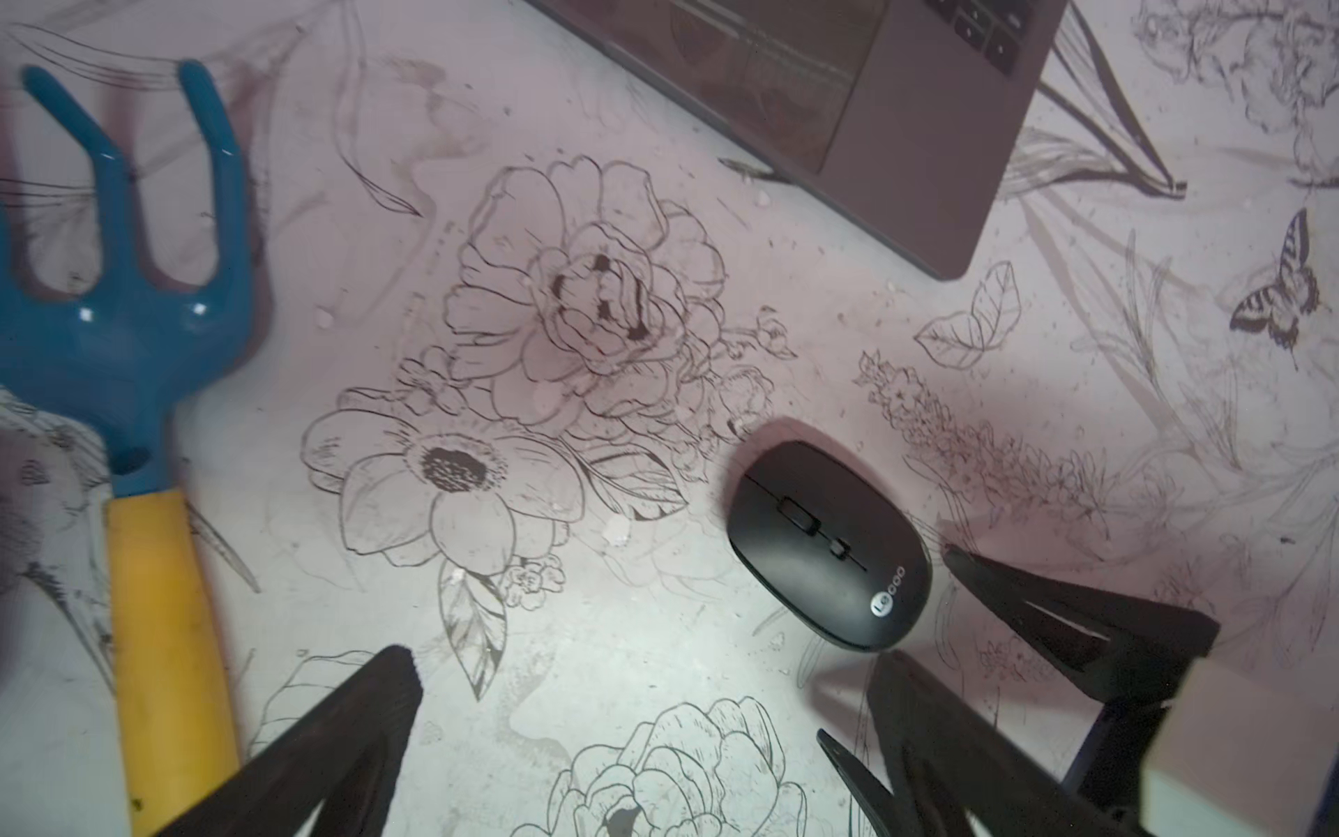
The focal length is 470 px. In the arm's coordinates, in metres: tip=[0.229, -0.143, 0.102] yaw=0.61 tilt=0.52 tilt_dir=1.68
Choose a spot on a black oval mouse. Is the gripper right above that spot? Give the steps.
Black oval mouse: pixel (830, 544)
Spot straight below the gripper: (585, 542)
Offset right in the picture ≈ 0.093 m
Offset up in the picture ≈ -0.001 m
Picture right, in the arm's axes = (cos(yaw), sin(yaw)) = (cos(0.61), sin(0.61)) = (0.820, 0.573)
Picture up, in the arm's axes = (-sin(yaw), cos(yaw)) = (-0.573, 0.820)
Move = offset right × picture right + offset up × picture up = 0.093 × (0.820, 0.573) + (-0.001) × (-0.573, 0.820) = (0.077, 0.052) m
Target = tip + move = (0.229, -0.143) + (0.077, 0.052) = (0.306, -0.091) m
Distance to move = √(0.077² + 0.052²) = 0.093 m
Lined up (within 0.02 m)? 0.093 ≥ 0.02, so no
